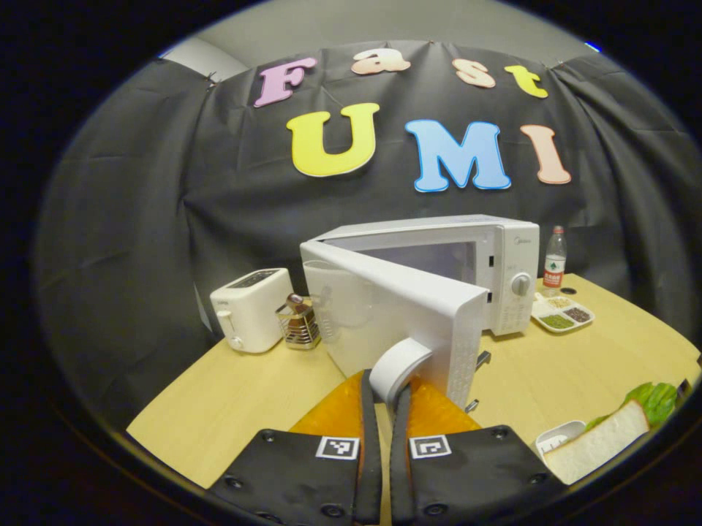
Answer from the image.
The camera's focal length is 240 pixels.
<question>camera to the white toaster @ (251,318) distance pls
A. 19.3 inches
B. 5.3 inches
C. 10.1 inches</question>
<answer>A. 19.3 inches</answer>
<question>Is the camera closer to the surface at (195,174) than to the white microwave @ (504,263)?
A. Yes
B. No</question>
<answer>B. No</answer>
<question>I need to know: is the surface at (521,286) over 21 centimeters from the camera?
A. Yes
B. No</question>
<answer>A. Yes</answer>
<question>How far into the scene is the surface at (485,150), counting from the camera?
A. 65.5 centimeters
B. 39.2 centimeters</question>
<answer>A. 65.5 centimeters</answer>
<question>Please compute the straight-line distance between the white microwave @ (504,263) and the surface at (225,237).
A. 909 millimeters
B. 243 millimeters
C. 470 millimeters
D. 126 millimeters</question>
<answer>A. 909 millimeters</answer>
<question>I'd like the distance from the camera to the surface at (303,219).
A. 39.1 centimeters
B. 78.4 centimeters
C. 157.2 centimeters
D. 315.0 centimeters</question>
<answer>B. 78.4 centimeters</answer>
